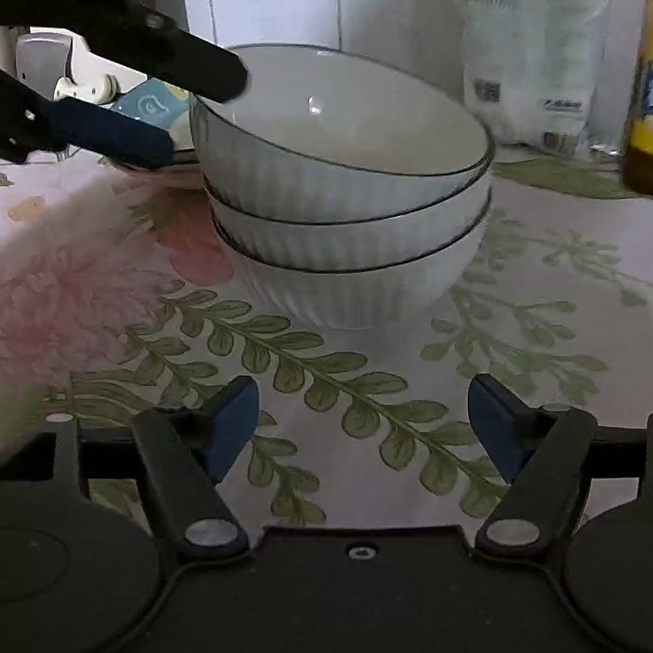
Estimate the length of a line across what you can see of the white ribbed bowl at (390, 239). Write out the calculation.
Real span: about 9.5 cm
Opposite edges: (226, 232), (481, 210)
Span in pixels = sqrt((481 - 226)^2 + (232 - 210)^2) = 256 px
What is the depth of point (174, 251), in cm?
28.5
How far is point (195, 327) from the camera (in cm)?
23.6
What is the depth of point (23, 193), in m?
0.362
